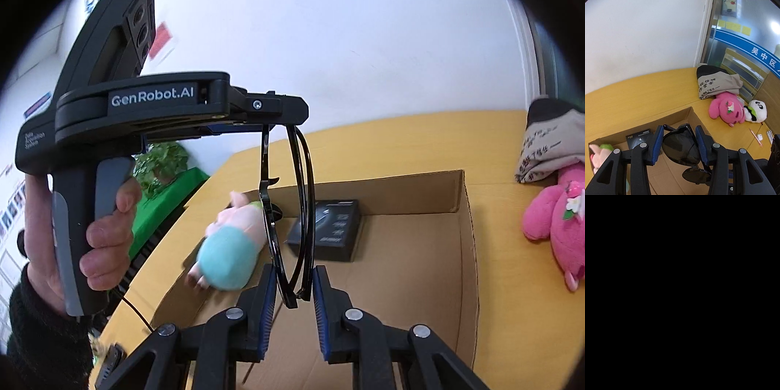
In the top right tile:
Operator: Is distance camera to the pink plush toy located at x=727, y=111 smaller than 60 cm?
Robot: Yes.
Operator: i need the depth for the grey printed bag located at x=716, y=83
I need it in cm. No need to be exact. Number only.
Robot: 49
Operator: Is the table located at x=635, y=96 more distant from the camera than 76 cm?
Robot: No.
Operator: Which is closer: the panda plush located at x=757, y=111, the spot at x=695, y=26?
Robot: panda plush located at x=757, y=111
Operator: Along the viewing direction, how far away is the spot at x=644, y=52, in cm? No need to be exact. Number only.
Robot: 55
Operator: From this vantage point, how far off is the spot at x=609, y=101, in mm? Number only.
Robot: 424
